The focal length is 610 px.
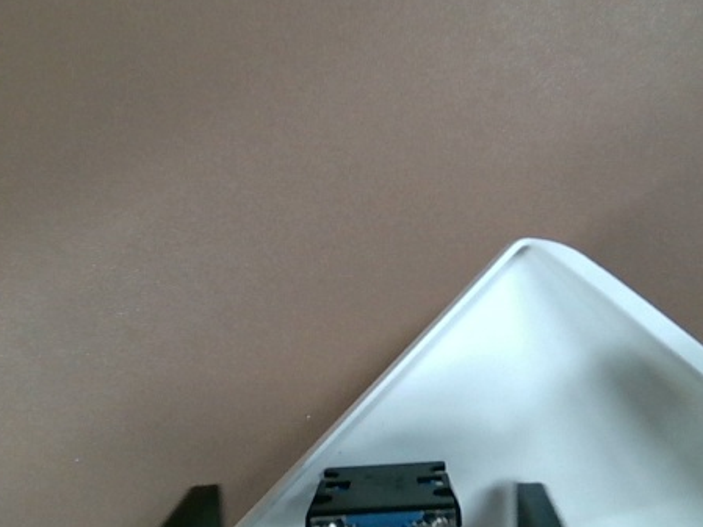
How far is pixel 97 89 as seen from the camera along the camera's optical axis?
0.803ft

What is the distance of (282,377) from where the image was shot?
24.6 cm

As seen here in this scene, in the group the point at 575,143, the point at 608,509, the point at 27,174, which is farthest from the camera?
the point at 27,174

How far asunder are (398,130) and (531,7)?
6.9 cm

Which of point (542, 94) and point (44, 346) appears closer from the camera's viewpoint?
point (542, 94)

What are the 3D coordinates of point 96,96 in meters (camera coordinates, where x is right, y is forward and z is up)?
(-0.098, 0.245, 0.065)

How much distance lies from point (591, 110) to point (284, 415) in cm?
17.1

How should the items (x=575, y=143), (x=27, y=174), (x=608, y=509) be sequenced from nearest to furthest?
(x=608, y=509) < (x=575, y=143) < (x=27, y=174)

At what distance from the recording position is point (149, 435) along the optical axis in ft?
0.825

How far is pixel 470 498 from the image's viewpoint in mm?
203

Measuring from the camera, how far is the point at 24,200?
0.821 feet

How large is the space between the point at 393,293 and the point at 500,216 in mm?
51

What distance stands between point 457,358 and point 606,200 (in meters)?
0.088

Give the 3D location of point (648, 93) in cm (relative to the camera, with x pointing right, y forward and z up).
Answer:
(11.5, 22.6, 6.6)

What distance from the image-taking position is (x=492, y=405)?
0.205 m

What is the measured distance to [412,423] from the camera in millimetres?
205

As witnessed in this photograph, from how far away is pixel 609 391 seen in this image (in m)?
0.202

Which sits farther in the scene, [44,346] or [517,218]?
[44,346]

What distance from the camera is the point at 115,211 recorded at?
0.247 m

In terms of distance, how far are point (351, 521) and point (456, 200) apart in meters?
0.137

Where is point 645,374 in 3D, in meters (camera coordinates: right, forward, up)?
(0.103, 0.201, -0.039)

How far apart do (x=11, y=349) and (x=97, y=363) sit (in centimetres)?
3.5

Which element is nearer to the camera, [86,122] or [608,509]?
[608,509]
